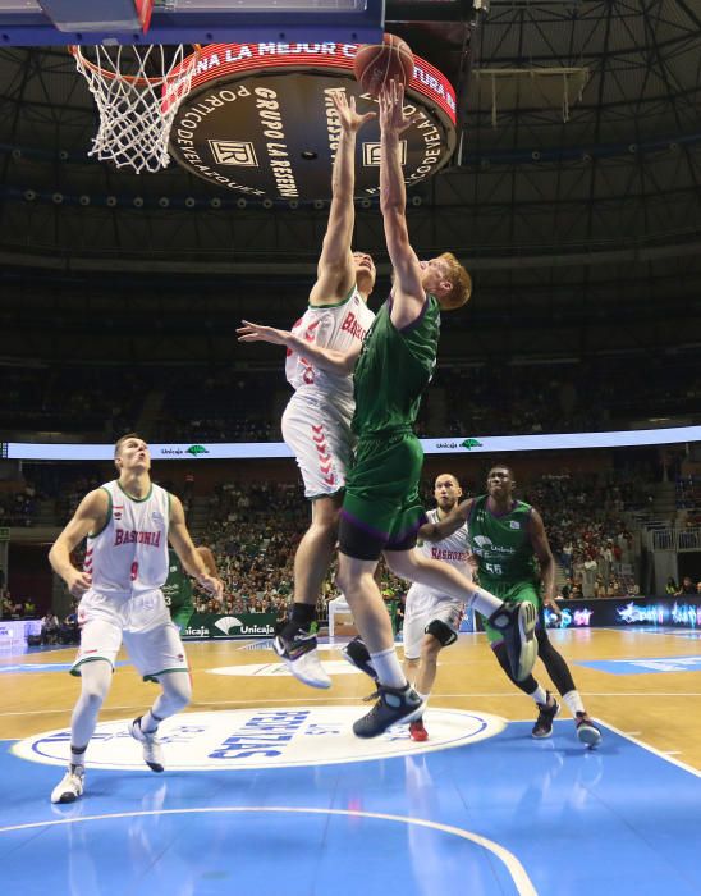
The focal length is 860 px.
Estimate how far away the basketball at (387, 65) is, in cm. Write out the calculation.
Edges: (404, 40), (362, 92)
Real size ~ 31.7 cm
Apparent size = sqrt((404 - 362)**2 + (92 - 40)**2) = 67 px
Distance = focal length * real size / apparent size = 860 * 31.7 / 67 = 406.9 cm
